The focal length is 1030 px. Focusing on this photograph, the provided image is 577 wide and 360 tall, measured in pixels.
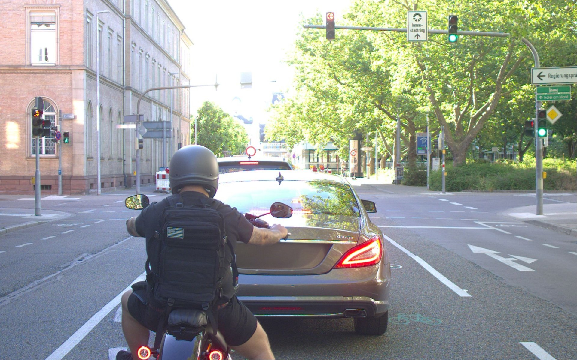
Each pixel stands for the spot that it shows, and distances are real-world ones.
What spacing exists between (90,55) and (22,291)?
1448 inches

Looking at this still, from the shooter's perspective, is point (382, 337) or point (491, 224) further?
point (491, 224)

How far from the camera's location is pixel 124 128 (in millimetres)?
57548

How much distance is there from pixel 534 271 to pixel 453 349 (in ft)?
22.7

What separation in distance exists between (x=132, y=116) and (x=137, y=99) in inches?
46.4

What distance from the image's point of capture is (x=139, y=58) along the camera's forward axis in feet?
199

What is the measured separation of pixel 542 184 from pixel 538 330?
43.6 metres

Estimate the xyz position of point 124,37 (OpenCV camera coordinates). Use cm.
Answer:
(-903, -770, 5737)

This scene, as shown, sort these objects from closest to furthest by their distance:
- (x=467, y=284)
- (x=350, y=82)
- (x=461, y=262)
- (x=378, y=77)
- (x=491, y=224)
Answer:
1. (x=467, y=284)
2. (x=461, y=262)
3. (x=491, y=224)
4. (x=378, y=77)
5. (x=350, y=82)

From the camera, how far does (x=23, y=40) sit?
48.3 m

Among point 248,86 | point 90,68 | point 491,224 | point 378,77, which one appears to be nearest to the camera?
point 491,224

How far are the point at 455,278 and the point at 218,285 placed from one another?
9.09 meters

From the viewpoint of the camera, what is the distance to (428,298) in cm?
1166

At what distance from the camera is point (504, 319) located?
33.5 feet

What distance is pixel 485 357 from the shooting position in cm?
820

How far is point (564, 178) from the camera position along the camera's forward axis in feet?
170

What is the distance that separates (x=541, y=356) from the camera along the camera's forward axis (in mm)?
8154

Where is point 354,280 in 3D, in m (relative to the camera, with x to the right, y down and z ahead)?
(0.52, 0.80, 7.92)

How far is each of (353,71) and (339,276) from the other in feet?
231

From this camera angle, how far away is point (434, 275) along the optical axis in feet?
46.2

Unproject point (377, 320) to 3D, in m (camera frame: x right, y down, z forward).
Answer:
(0.73, 1.15, 8.27)

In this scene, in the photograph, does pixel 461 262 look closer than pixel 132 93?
Yes

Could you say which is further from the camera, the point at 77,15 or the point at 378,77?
the point at 378,77
